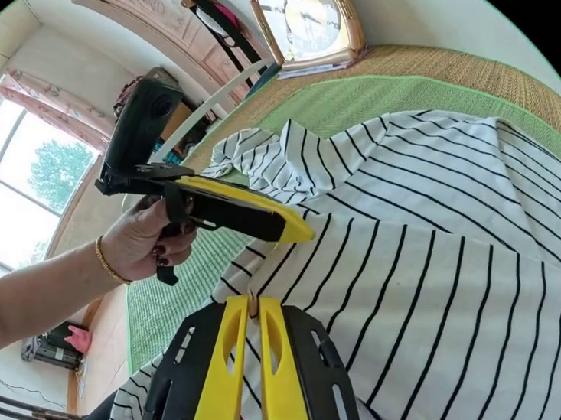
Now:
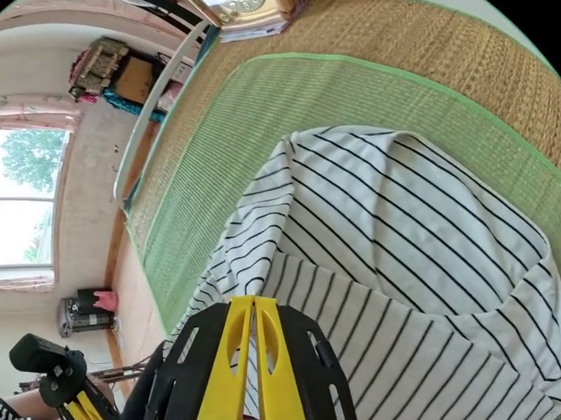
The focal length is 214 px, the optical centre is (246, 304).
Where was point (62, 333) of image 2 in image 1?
[23, 355]
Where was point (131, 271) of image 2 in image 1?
[113, 315]
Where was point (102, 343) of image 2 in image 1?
[61, 382]
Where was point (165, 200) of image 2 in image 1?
hidden
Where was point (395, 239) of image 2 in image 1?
[537, 207]
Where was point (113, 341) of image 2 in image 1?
[74, 385]
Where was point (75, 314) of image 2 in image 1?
[43, 340]
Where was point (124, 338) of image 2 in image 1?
[85, 385]
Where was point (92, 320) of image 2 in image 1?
[58, 355]
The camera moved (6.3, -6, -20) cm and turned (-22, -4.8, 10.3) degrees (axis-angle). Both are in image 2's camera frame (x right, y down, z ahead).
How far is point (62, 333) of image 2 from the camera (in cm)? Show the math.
In image 1: (23, 355)
Lens distortion: too large to triangulate
Depth by eye: about 300.6 cm
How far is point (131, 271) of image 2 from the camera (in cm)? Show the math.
In image 1: (113, 315)
Lens distortion: too large to triangulate
Depth by eye: about 257.8 cm
